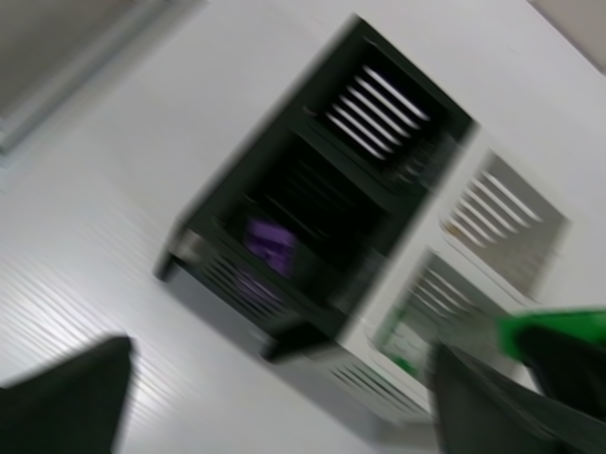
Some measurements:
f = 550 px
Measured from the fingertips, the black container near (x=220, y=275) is 8.0 inches away.
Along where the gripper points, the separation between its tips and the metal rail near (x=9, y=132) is 10.1 inches.
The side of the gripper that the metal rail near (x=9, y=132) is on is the left.
